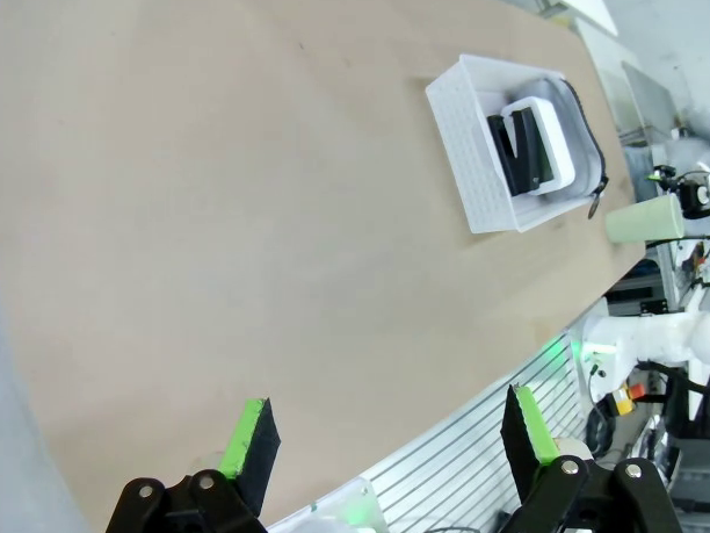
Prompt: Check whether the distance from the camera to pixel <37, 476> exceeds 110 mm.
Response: yes

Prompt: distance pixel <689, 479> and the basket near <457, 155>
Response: 354.9 cm

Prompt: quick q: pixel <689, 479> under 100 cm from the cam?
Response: no

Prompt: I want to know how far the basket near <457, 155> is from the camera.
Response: 48.5 cm

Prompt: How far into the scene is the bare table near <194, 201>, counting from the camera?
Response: 32.5 cm

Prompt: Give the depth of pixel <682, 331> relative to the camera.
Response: 69.8 cm

